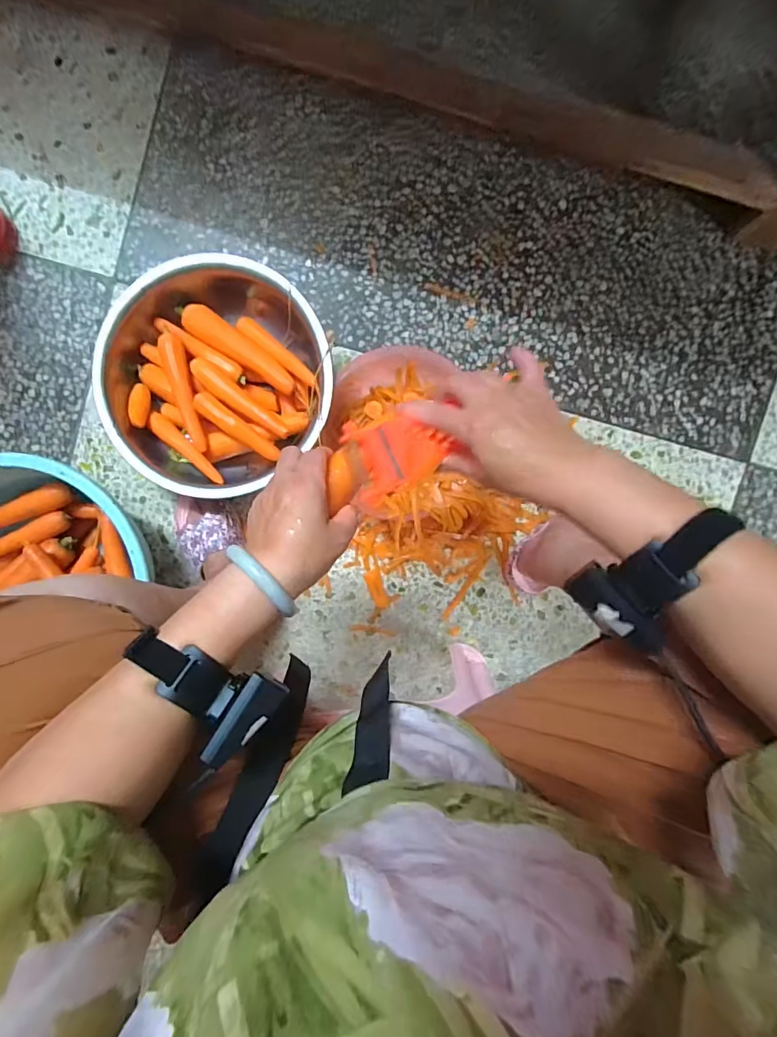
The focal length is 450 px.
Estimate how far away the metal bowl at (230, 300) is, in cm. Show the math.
Edges: (212, 252), (212, 500)
Physical size ≈ 38.8 cm
Apparent size = 500 - 252 = 248 px
Depth = focal length × physical size / apparent size = 450 × 38.8 / 248 = 70.4 cm
